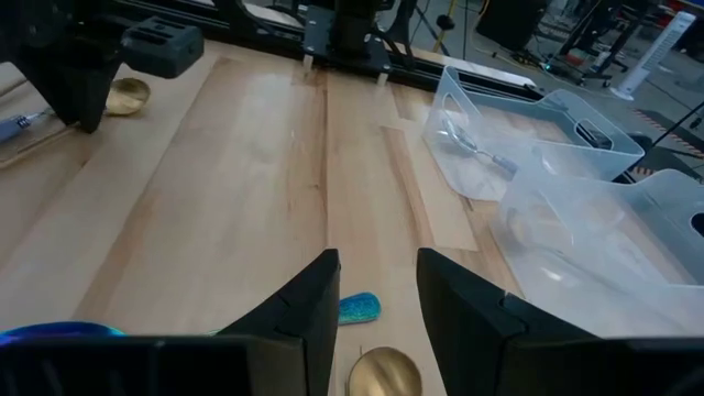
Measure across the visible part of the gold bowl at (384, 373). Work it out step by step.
Actual span ≈ 3.7 cm
Edges: (351, 371), (418, 371)
Apparent span = 418 − 351 = 67 px
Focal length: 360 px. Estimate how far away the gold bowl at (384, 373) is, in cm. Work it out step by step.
Depth = focal length × actual span ÷ apparent span = 360 × 3.7 ÷ 67 = 19.9 cm
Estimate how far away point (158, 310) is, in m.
0.204
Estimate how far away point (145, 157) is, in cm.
28.8
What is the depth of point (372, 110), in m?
0.448
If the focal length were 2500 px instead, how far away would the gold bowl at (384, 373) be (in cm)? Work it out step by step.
Depth = focal length × actual span ÷ apparent span = 2500 × 3.7 ÷ 67 = 138.1 cm
